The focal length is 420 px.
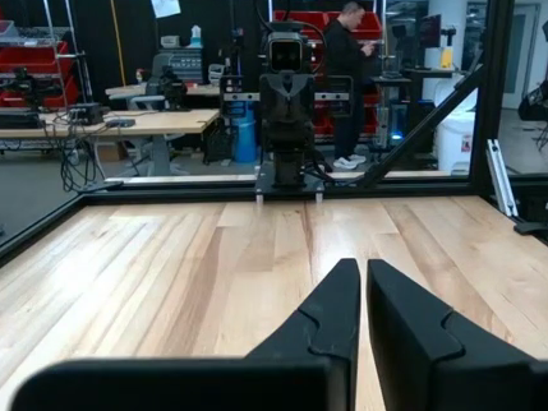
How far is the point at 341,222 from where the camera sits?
0.653 metres

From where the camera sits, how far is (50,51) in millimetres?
4608

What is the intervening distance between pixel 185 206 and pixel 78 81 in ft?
15.558

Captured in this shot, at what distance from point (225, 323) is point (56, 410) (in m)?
0.388

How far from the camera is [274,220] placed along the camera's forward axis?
2.202 ft

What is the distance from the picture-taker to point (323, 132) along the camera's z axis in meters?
4.729

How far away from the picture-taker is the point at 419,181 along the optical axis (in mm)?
798

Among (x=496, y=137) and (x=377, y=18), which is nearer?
(x=496, y=137)

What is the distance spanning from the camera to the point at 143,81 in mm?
4940

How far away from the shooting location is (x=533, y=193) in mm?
740

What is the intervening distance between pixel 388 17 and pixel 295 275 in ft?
15.879

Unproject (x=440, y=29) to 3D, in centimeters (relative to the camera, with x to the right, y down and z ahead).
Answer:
(160.1, -169.9, 381.7)

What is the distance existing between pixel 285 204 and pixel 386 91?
403.4 centimetres

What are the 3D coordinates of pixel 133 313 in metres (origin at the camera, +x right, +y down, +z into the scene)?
(-0.141, 0.110, 0.441)

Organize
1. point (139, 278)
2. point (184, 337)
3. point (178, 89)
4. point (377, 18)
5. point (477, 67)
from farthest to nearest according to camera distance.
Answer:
point (377, 18), point (178, 89), point (477, 67), point (139, 278), point (184, 337)

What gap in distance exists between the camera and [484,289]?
44.4 cm

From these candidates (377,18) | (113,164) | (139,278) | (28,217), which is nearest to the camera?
(139,278)

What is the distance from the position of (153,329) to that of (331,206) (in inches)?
15.79

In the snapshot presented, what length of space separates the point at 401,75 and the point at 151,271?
13.659ft

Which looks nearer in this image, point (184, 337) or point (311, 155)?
point (184, 337)

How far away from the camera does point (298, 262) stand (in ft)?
1.740

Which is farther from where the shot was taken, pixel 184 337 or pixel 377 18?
pixel 377 18

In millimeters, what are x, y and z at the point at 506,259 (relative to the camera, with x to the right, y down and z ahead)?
(302, 71, 503)
